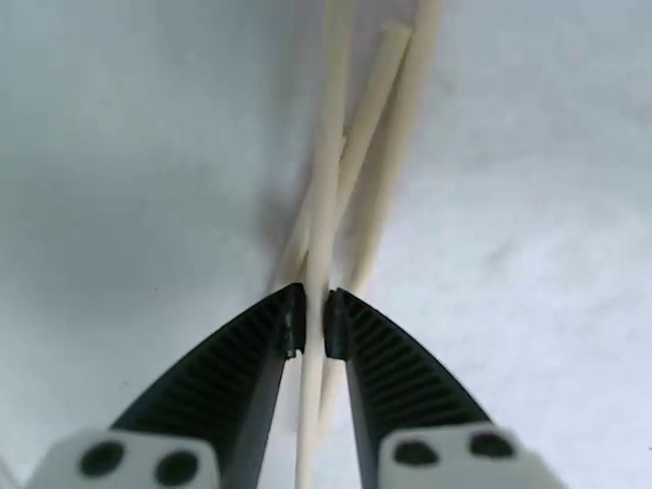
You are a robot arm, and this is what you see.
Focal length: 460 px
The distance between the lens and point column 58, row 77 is 0.109 metres.
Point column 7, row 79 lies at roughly 0.110 metres from the camera.
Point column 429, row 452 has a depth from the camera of 0.074 metres.
